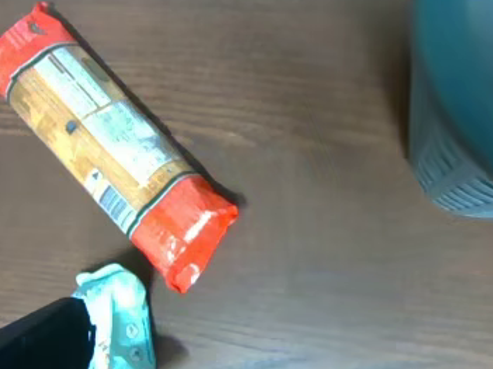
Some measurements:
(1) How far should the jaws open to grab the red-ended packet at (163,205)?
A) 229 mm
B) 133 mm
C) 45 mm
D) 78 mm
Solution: D
